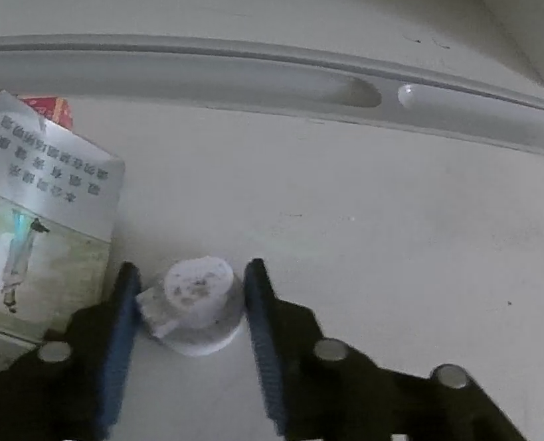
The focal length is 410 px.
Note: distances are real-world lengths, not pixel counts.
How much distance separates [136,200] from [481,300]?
0.123 m

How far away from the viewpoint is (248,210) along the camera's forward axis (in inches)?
5.27

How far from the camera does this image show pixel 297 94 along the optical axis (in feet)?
0.555

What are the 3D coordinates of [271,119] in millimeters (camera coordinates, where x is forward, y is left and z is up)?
(158, 0, 39)

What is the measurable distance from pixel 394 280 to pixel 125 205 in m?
0.090

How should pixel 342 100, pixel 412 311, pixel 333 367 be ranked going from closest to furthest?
pixel 333 367, pixel 412 311, pixel 342 100

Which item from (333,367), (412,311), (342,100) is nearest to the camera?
(333,367)

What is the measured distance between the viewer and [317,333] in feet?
0.303

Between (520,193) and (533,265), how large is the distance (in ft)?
0.114

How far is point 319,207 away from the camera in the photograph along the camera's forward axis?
0.139 meters

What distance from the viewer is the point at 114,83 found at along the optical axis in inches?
6.27

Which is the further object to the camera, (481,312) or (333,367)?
(481,312)

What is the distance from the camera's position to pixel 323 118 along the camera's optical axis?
16.3 cm

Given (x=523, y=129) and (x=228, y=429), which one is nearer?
(x=228, y=429)

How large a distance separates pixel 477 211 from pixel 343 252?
0.205 feet

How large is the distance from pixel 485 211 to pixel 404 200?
3.8cm

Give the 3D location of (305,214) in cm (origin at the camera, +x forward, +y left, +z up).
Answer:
(13.7, -1.1, 0.2)

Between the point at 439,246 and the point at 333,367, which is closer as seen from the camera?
the point at 333,367

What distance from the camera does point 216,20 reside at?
19.3 centimetres

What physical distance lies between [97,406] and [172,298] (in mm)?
45

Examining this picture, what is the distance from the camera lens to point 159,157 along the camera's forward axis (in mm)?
141

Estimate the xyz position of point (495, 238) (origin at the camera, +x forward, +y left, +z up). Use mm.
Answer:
(143, -87, -9)

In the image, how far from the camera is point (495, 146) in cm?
17.2
